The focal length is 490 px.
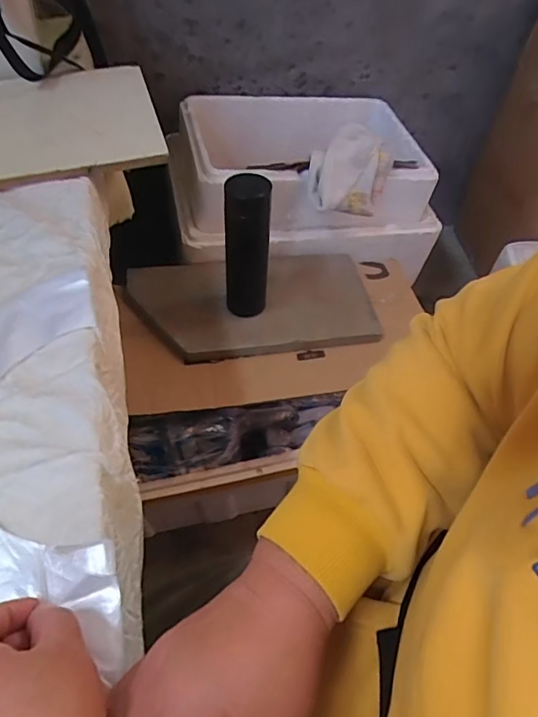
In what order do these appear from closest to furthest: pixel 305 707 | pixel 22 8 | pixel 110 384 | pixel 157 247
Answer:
pixel 305 707 → pixel 110 384 → pixel 22 8 → pixel 157 247

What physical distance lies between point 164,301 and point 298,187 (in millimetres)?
284

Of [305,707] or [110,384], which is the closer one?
[305,707]

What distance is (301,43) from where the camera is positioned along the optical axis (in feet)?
2.855

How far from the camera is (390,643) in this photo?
0.312 metres

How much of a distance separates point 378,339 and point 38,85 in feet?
1.861

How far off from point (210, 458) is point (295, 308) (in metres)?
0.268

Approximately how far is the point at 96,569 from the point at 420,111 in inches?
41.97

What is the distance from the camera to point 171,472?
750 millimetres

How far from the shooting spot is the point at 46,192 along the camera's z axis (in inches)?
20.57

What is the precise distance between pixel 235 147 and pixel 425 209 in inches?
14.70

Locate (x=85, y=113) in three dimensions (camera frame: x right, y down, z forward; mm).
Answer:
(-229, -306, 614)

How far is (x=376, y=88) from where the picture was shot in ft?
3.147

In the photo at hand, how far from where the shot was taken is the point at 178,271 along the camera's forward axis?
0.819 m

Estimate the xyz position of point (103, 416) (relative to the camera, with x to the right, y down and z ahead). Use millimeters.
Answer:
(-132, 46, 393)

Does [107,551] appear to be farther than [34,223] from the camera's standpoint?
No

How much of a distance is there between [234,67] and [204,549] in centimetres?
88.3

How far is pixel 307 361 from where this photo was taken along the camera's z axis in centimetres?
73.7

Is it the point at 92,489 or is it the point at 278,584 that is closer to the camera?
the point at 278,584

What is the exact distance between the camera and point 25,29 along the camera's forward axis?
0.620m

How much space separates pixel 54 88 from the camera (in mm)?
616

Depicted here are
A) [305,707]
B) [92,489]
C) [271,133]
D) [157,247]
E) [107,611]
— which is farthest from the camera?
[271,133]

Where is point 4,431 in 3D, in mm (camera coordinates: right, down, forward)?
(-204, 57, 379)
